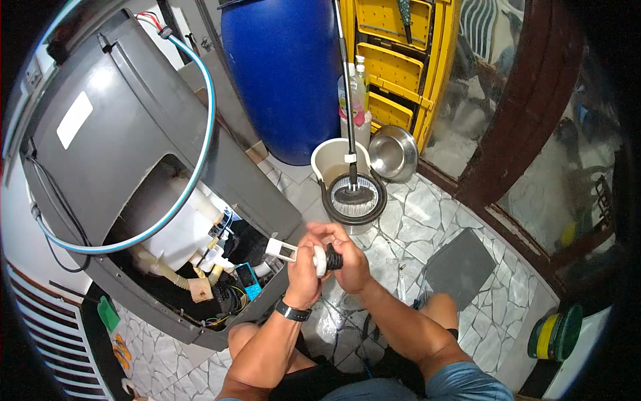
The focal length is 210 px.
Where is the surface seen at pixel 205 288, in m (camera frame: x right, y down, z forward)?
(-0.306, 0.254, 0.475)

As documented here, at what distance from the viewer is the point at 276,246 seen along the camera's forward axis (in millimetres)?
329

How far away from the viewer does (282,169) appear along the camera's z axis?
1.193 m

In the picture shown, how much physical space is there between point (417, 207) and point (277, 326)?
0.898m

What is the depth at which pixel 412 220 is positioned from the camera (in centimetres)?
92.6

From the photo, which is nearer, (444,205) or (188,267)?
(188,267)

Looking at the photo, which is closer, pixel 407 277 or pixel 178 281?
pixel 178 281

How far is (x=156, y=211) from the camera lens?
38.5 cm

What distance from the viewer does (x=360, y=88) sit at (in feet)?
2.471

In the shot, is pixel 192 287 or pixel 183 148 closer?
pixel 183 148

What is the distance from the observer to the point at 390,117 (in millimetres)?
912

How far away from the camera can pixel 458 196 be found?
0.932 metres

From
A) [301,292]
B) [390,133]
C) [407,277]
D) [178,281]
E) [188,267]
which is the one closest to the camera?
[301,292]

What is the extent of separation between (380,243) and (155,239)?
87.2 cm

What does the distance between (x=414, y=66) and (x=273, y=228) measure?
0.765 m

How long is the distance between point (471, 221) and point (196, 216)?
1225mm

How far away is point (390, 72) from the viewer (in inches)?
28.43

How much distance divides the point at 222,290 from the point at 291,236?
0.421 m

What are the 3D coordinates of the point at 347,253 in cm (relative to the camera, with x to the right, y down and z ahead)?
(5.2, 9.1, 32.4)

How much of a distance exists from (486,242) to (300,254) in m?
1.062

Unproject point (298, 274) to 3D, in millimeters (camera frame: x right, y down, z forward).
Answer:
(-27, 124, 315)

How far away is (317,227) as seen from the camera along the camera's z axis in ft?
1.209

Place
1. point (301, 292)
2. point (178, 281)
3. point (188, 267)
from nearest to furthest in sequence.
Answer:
point (301, 292) → point (178, 281) → point (188, 267)
